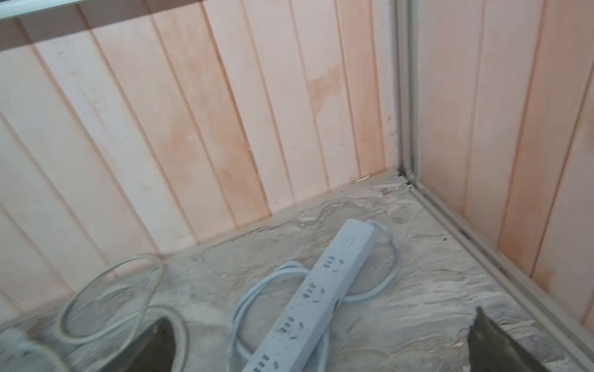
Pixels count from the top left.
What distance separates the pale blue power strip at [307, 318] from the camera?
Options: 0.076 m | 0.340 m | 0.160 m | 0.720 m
0.340 m
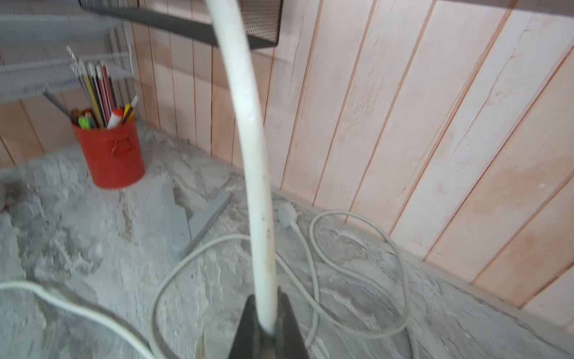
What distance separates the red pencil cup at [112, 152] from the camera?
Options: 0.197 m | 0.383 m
0.383 m
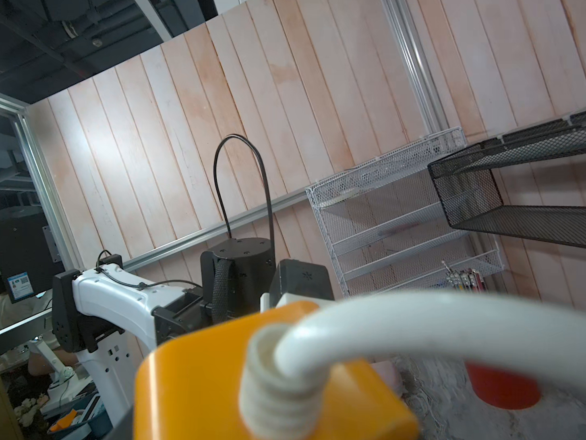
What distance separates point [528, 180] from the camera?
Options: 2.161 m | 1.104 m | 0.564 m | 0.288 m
0.564 m
